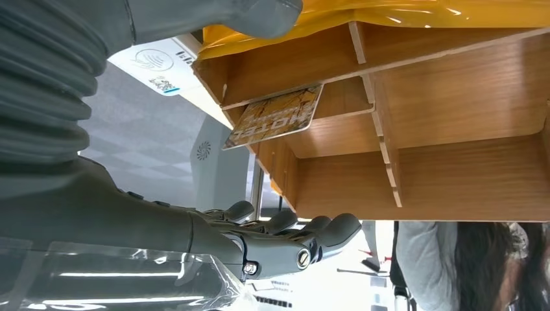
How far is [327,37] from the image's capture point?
166 mm

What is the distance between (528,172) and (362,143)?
117 mm

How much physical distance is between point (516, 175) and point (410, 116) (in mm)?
83

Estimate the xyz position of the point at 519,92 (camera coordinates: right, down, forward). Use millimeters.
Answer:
(157, -43, 177)

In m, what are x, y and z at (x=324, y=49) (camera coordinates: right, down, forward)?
(0.030, -0.065, 0.164)

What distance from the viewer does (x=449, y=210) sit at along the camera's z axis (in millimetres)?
210

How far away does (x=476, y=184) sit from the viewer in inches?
8.14

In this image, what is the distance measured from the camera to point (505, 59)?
164 mm

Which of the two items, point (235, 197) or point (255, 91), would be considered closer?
point (255, 91)

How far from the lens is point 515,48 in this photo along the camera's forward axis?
0.16 metres

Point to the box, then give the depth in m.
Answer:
(454, 162), 0.219 m

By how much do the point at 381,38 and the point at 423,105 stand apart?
0.08m

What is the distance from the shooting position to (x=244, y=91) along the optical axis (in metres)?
0.19

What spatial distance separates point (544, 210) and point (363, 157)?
0.13 meters

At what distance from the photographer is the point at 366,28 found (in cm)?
15.2

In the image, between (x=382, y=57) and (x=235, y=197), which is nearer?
(x=382, y=57)

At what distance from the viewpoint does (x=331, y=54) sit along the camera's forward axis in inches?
6.32
